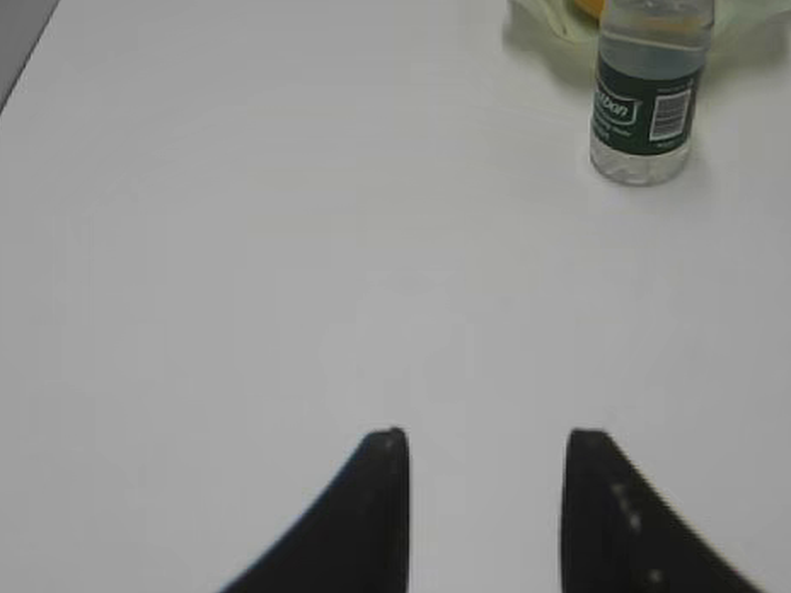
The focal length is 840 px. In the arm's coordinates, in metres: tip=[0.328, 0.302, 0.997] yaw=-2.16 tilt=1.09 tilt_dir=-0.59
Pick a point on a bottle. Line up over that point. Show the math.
Bottle: at (657, 23)
Spot straight below the gripper: below the picture
Offset right in the picture ≈ 0.091 m
Offset up in the picture ≈ 0.319 m
Picture right, in the arm's axes = (cos(yaw), sin(yaw)) = (cos(-2.16), sin(-2.16)) = (-0.556, -0.831)
Picture up, in the arm's axes = (-sin(yaw), cos(yaw)) = (0.831, -0.556)
Move = offset right × picture right + offset up × picture up = 0.091 × (-0.556, -0.831) + 0.319 × (0.831, -0.556) = (0.214, -0.253) m
Target = tip + move = (0.328, 0.302) + (0.214, -0.253) = (0.542, 0.049) m
Distance to move = √(0.214² + (-0.253)²) = 0.331 m
Lined up already (within 0.02 m)? 0.331 ≥ 0.02, so no
